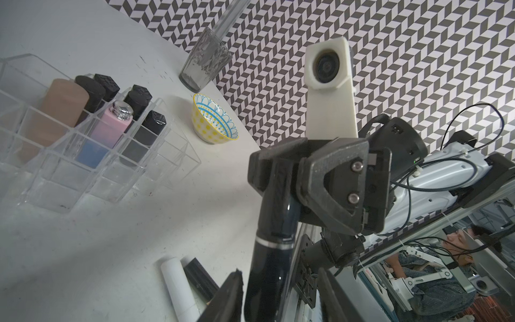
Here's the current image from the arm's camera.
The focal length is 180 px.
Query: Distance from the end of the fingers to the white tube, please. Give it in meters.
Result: around 0.150 metres
